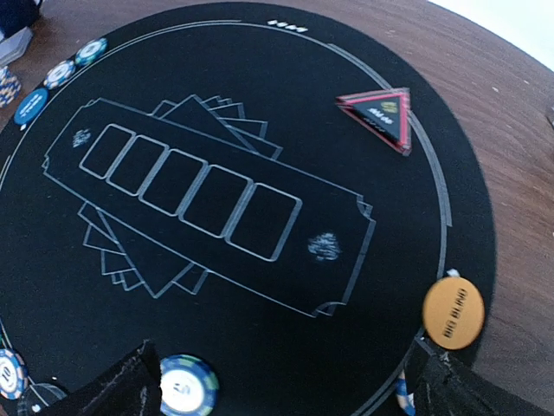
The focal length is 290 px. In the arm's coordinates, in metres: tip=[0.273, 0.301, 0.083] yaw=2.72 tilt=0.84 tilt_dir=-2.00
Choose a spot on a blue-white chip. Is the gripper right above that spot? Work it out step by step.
Blue-white chip: at (189, 386)
Going straight down, the gripper lands at: (284, 350)
Error right in the picture ~ -0.055 m
Error up in the picture ~ -0.024 m
Picture right, in the arm's axes = (cos(yaw), sin(yaw)) = (cos(2.72), sin(2.72)) = (-0.912, 0.409)
Picture up, in the arm's axes = (-sin(yaw), cos(yaw)) = (-0.409, -0.912)
Move = error right * picture right + error up * picture up = -0.055 * (-0.912, 0.409) + (-0.024) * (-0.409, -0.912) = (0.060, -0.001) m
Goal = tip + move = (0.273, 0.301) + (0.060, -0.001) = (0.333, 0.300) m
Length of the move = sqrt(0.060**2 + (-0.001)**2) = 0.060 m
Lined up (within 0.02 m)? 0.060 >= 0.02, so no
